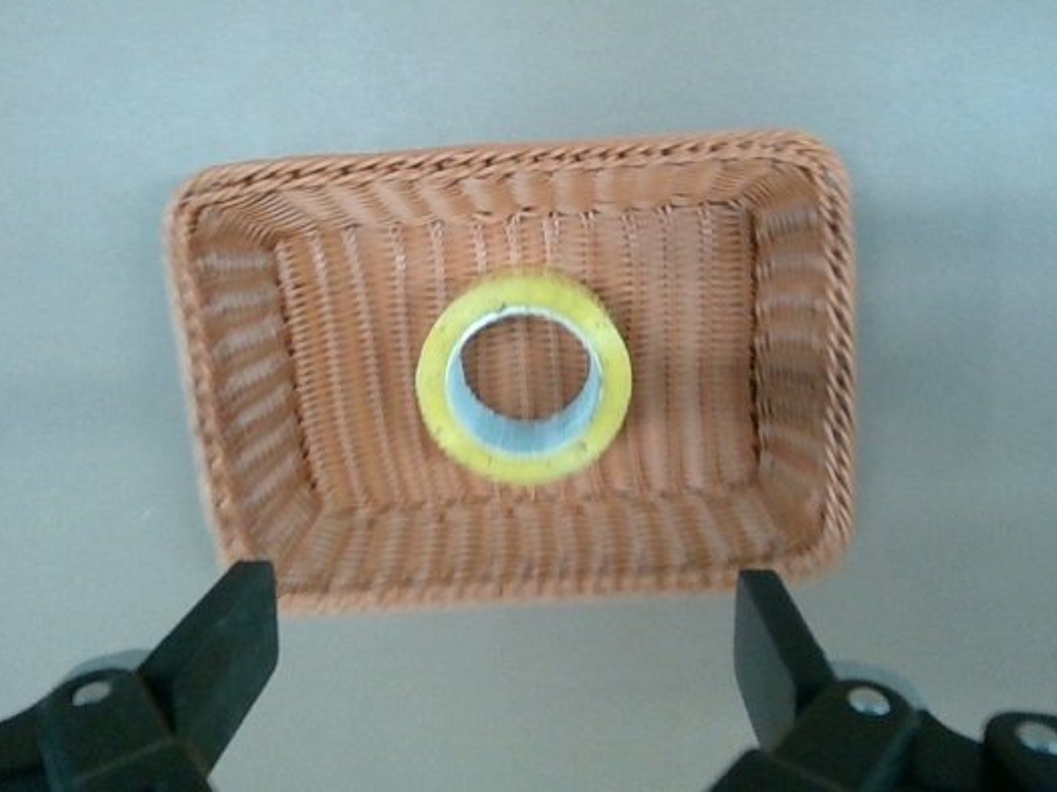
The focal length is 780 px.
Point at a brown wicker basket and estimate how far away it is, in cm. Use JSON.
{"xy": [315, 267], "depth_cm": 45.2}
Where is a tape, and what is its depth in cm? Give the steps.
Position in the image: (495, 444)
Endpoints: (461, 294), (585, 465)
Apparent size = √((585 − 461)² + (465 − 294)²) = 211 px
Physical size ≈ 11.5 cm
Distance from the camera = focal length × physical size ÷ apparent size = 780 × 11.5 ÷ 211 = 42.5 cm
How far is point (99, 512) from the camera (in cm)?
47.9
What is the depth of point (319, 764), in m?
0.515
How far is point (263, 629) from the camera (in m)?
0.144
